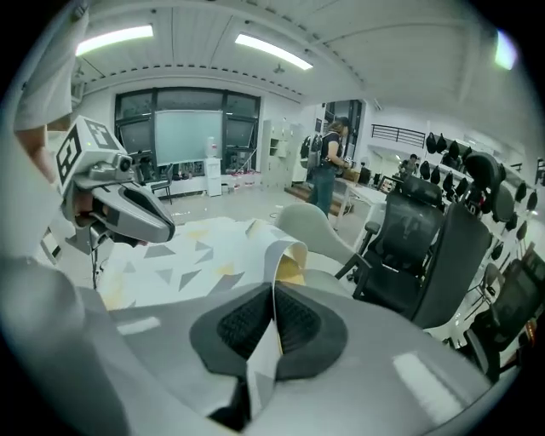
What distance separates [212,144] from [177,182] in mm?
1176

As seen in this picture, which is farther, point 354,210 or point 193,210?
point 354,210

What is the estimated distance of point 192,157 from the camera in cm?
272.1

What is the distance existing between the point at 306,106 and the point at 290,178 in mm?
2455

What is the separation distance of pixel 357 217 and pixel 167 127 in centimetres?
479.0

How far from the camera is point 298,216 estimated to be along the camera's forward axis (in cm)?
64.2

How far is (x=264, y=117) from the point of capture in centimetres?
287.2

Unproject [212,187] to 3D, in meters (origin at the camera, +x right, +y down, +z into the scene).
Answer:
(-1.374, -0.687, 2.734)

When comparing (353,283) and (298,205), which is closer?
(298,205)

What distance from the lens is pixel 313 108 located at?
133.02 inches

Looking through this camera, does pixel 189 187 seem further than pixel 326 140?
Yes

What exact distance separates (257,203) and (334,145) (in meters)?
1.833

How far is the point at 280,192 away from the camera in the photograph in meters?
3.395

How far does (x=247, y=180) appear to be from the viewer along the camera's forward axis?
3214mm

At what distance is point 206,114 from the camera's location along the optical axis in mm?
2430

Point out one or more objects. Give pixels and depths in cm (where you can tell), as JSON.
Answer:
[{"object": "cloth", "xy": [197, 248]}, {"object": "grey chair", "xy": [311, 226], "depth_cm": 65.8}]

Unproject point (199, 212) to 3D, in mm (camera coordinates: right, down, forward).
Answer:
(-1327, -98, 2150)

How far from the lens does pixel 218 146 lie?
2940 millimetres
